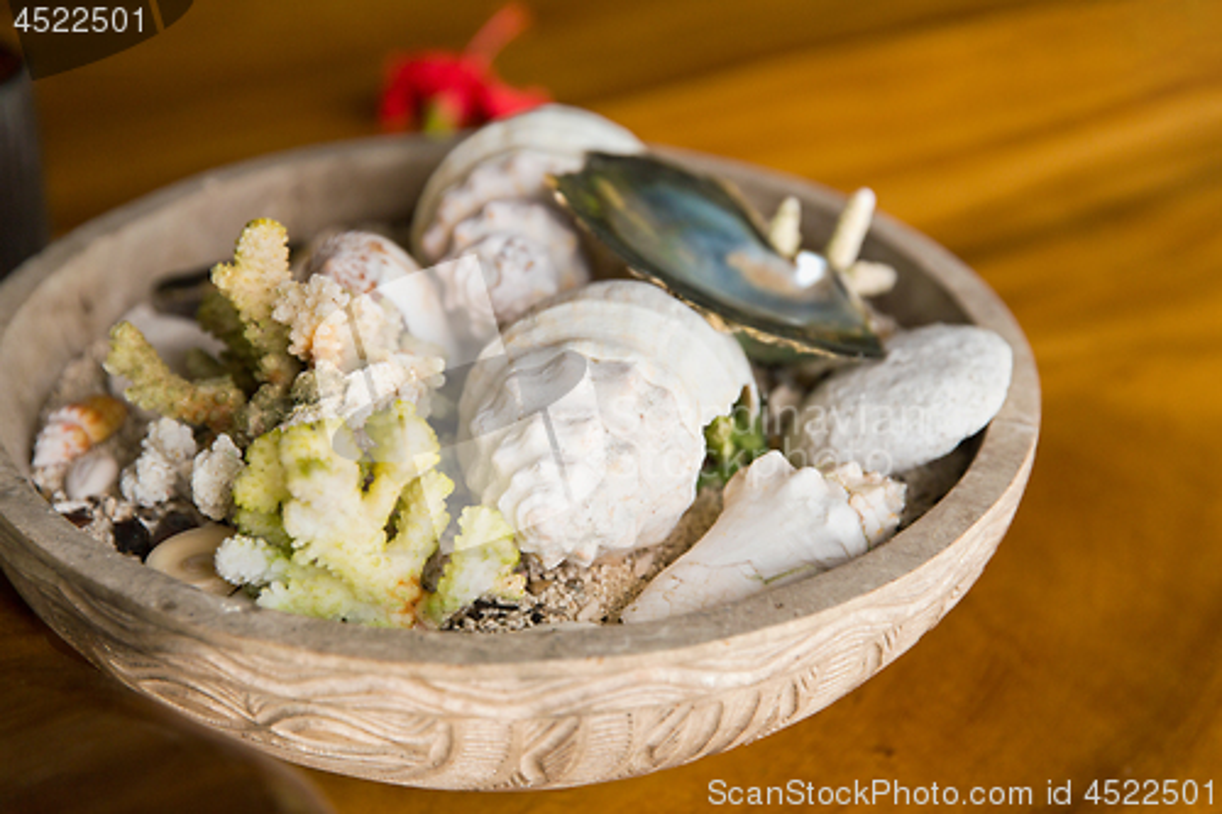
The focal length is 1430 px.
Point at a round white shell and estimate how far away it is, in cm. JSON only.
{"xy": [597, 419], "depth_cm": 34.7}
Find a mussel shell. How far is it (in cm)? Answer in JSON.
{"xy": [712, 255], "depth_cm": 41.7}
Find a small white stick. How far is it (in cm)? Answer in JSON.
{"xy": [851, 231], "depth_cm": 44.8}
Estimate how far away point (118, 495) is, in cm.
38.4
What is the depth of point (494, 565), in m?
0.338
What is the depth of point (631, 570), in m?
0.373
